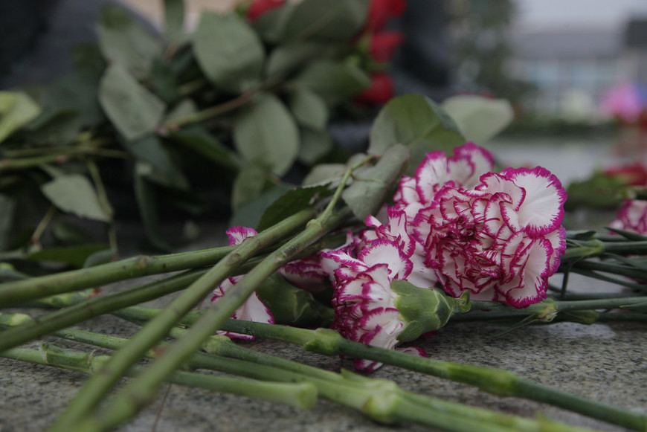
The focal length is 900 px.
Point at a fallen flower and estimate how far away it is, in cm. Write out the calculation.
Position in the image: (253, 300)
Endpoints: (235, 227), (250, 339)
Size in the image = √((250 − 235)² + (339 − 227)²) = 113 px
Real size ≈ 5.0 cm
Depth = focal length × real size / size in the image = 900 × 5.0 / 113 = 39.8 cm
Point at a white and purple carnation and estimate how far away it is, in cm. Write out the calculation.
Position in the image: (495, 236)
Endpoints: (425, 258), (562, 215)
Size in the image = √((562 − 425)² + (258 − 215)²) = 144 px
Real size ≈ 6.2 cm
Depth = focal length × real size / size in the image = 900 × 6.2 / 144 = 38.8 cm
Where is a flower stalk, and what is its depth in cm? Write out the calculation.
Position in the image: (171, 319)
Endpoints: (53, 428), (309, 210)
Size in the image = √((309 − 53)² + (428 − 210)²) = 336 px
Real size ≈ 11.8 cm
Depth = focal length × real size / size in the image = 900 × 11.8 / 336 = 31.6 cm
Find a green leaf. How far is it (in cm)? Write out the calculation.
Position in the image: (413, 129)
Endpoints: (372, 126), (458, 131)
Size in the image = √((458 − 372)² + (131 − 126)²) = 86 px
Real size ≈ 4.6 cm
Depth = focal length × real size / size in the image = 900 × 4.6 / 86 = 48.1 cm
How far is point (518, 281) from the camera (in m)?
0.391
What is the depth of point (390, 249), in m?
0.385
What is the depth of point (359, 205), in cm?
44.0
